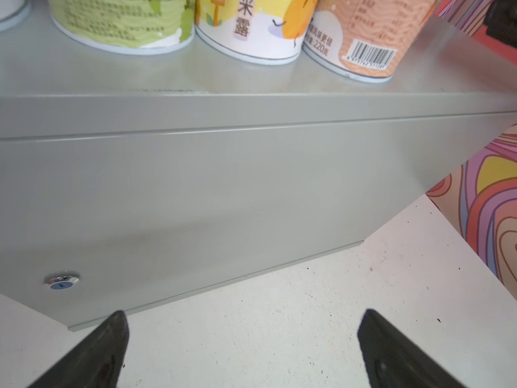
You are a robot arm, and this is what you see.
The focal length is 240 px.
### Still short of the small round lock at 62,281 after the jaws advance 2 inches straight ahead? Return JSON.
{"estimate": true}

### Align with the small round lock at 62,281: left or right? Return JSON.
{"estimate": "left"}

